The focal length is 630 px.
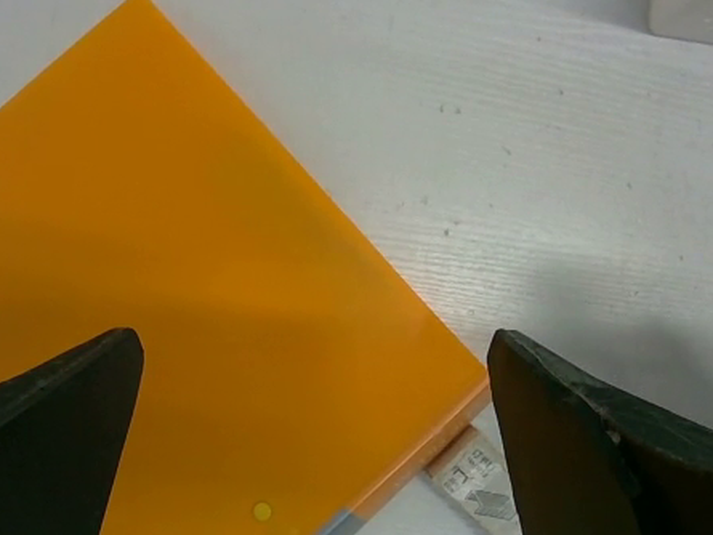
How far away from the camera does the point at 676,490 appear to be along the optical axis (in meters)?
0.07

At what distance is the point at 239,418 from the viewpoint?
0.27 meters

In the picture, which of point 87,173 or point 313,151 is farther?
point 313,151

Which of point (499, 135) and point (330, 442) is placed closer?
point (330, 442)

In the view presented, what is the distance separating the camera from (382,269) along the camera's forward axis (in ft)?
0.90

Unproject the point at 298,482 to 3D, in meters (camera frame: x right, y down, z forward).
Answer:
(-0.025, 0.092, 0.267)

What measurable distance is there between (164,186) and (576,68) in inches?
8.00

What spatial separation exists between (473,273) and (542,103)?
0.292 feet

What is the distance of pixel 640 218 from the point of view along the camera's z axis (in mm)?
307

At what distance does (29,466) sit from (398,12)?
264 mm

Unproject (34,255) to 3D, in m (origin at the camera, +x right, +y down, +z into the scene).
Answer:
(-0.139, -0.005, 0.265)

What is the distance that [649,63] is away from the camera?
0.31 metres

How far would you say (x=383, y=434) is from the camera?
0.886ft

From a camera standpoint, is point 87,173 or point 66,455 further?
point 87,173

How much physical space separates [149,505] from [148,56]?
0.20 metres

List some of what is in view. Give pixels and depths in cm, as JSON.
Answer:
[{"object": "orange folder", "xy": [124, 298], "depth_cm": 26.7}]

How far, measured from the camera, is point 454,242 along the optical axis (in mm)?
296

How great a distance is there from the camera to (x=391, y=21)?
0.30 m
